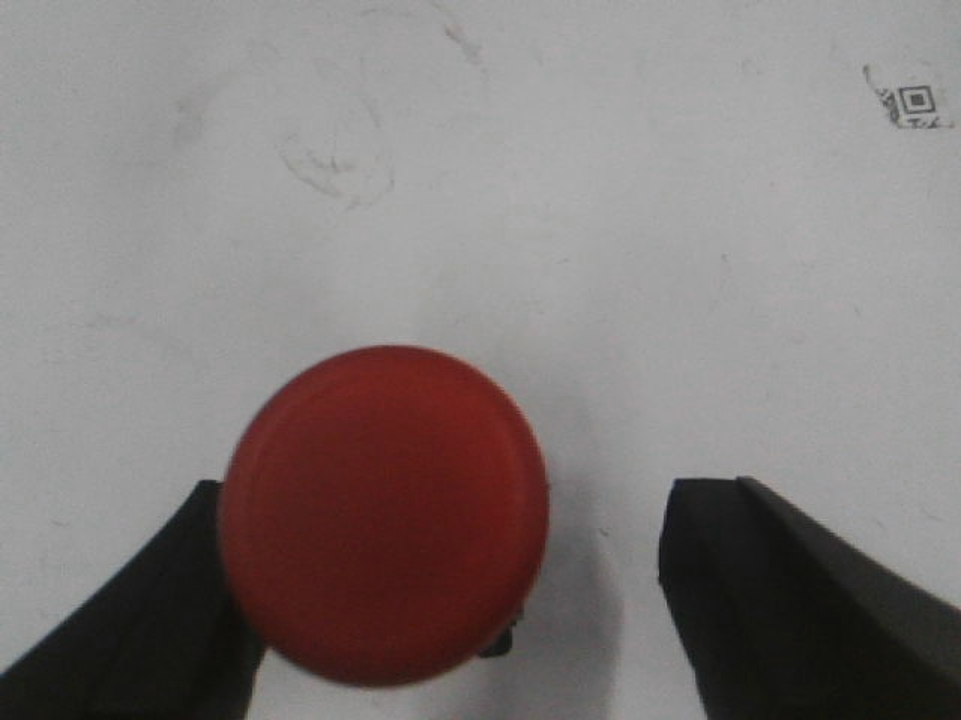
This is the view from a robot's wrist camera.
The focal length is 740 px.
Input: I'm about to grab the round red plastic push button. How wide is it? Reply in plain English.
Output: I'd say 0.037 metres.
